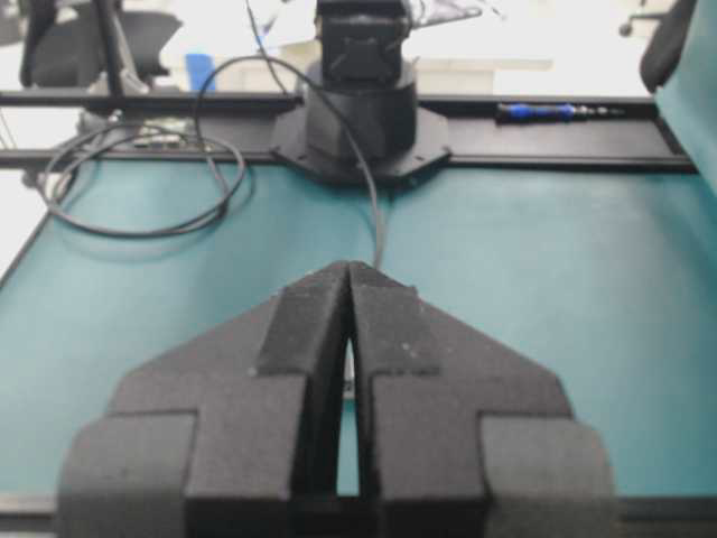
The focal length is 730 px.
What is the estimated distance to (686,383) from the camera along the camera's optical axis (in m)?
0.44

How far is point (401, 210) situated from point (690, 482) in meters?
0.34

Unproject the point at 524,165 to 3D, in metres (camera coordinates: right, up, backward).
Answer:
(0.163, 0.109, -0.694)

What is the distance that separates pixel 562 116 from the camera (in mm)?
771

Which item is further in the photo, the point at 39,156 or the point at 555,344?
the point at 39,156

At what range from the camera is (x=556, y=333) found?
1.600ft

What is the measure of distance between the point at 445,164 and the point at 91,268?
0.33 meters

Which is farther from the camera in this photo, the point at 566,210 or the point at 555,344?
the point at 566,210

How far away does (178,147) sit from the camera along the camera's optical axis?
0.74 m

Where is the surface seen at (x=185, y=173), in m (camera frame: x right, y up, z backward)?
(-0.162, 0.102, -0.702)

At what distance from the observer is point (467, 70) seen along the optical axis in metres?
1.26

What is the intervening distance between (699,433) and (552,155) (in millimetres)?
356

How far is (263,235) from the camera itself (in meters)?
0.59

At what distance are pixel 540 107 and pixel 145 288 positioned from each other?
1.549ft

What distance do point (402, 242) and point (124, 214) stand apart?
0.24 m

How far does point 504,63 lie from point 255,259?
849 millimetres

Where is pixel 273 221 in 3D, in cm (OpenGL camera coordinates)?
(-6.7, 4.9, -61.5)

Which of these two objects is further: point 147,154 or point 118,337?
point 147,154

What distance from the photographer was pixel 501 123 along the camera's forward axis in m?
0.78

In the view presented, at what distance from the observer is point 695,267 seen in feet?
1.79

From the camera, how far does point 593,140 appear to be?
0.73 meters
